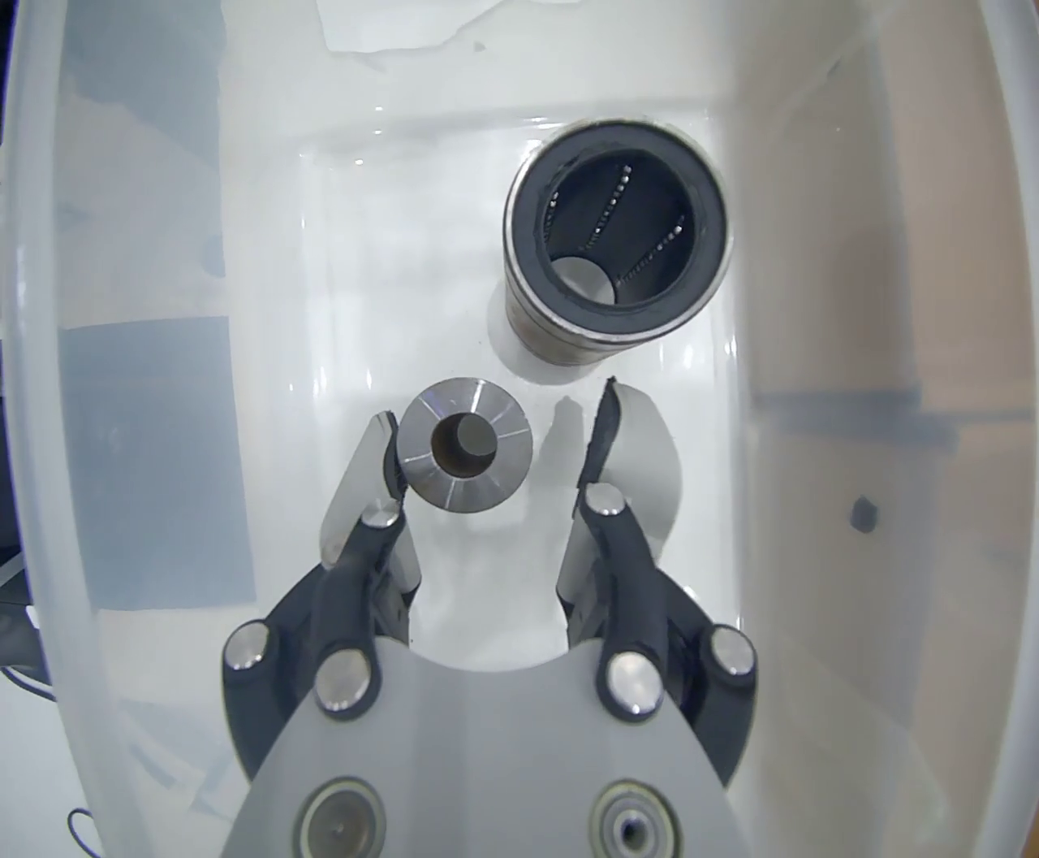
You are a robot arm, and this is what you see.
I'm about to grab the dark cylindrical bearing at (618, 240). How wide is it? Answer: 49 millimetres
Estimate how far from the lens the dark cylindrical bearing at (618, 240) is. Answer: 119 millimetres
